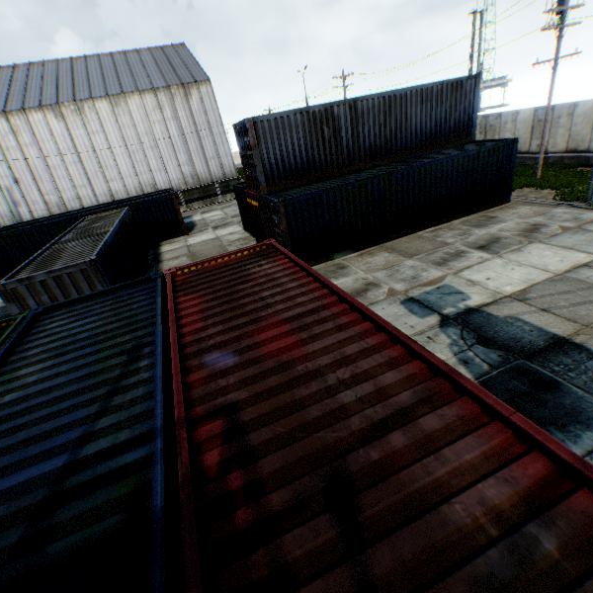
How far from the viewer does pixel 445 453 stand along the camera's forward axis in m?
2.34

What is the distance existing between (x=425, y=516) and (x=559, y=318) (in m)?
8.18

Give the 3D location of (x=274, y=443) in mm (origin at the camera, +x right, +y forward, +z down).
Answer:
(-193, 2687, 1259)

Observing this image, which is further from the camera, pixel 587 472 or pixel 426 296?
pixel 426 296

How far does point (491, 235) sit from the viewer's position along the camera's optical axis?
13.1 m

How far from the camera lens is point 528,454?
7.34ft

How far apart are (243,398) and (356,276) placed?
30.9 feet

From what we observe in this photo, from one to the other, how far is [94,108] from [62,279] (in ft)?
98.4

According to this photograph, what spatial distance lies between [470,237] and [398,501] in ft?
44.4

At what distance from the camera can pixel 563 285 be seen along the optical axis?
911cm

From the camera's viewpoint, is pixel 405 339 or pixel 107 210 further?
pixel 107 210

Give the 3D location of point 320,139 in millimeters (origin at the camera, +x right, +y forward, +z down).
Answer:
(1071, 14292, -7003)

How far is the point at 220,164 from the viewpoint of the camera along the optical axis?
3448cm

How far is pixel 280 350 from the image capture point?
151 inches

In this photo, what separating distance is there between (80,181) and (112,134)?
551cm

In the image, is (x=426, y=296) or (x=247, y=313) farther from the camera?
(x=426, y=296)

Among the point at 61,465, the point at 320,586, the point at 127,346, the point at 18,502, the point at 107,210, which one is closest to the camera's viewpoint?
the point at 320,586

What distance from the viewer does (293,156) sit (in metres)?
14.1

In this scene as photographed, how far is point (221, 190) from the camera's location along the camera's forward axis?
3516 centimetres

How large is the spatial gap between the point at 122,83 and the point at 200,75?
25.9 feet

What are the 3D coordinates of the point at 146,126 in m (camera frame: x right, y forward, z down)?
(-15.07, 31.73, -17.10)

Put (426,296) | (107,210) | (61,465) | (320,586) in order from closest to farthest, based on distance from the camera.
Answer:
(320,586), (61,465), (426,296), (107,210)

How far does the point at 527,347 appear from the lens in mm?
7197
